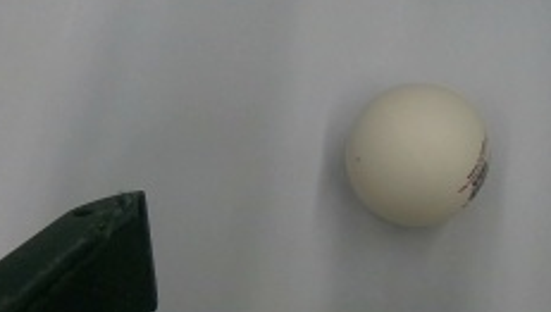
Input: Depth estimate for point (265, 98), please. Give it in m.
Output: 0.183m
Input: Say which is nearer to the lens: point (175, 191) or the ball at (418, 153).
Output: the ball at (418, 153)
Input: Please report the distance between the lens and point (363, 258). Give it in m.
Output: 0.164m
Input: Is point (139, 267) more distant from the camera than 0.048m?
Output: yes
